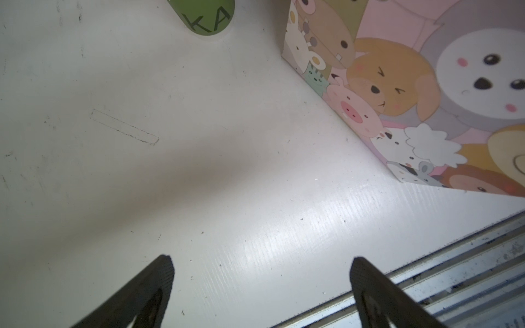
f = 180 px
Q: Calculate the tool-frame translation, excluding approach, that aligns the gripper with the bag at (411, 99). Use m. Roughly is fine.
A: Right 0.11 meters, up 0.07 meters
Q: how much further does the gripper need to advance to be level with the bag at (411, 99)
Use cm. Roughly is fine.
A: About 7 centimeters
